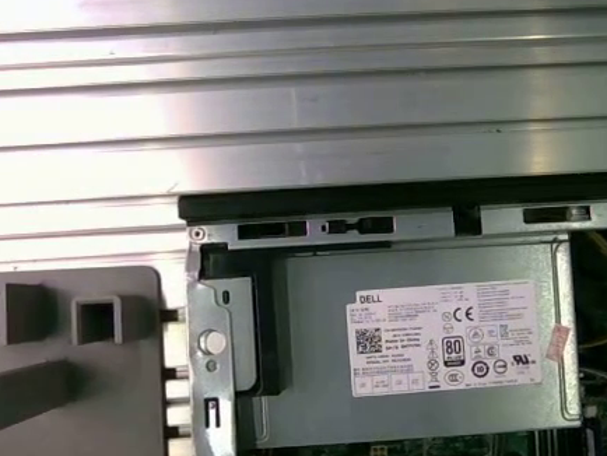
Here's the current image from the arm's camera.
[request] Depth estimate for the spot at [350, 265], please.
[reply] Depth: 22.2 cm.
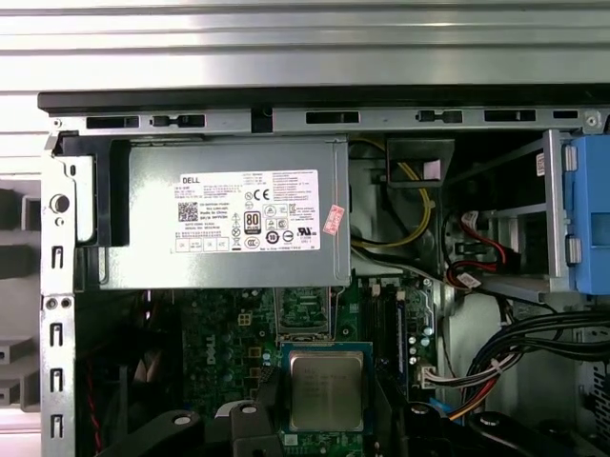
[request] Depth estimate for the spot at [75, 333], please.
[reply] Depth: 18.4 cm.
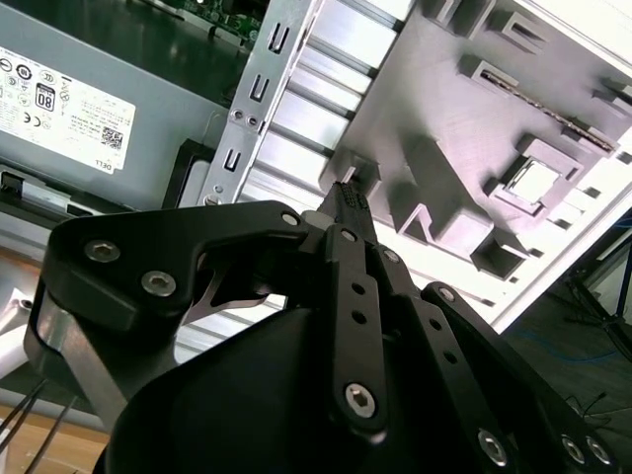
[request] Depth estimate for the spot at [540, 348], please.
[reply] Depth: 169.9 cm.
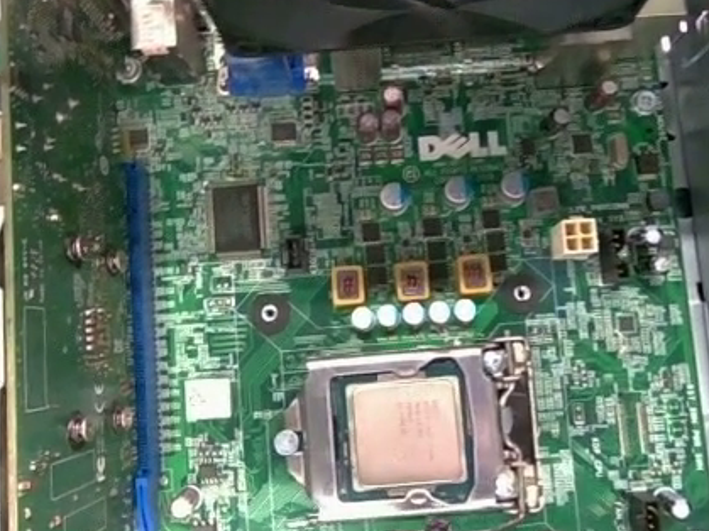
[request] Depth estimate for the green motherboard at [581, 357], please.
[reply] Depth: 19.5 cm.
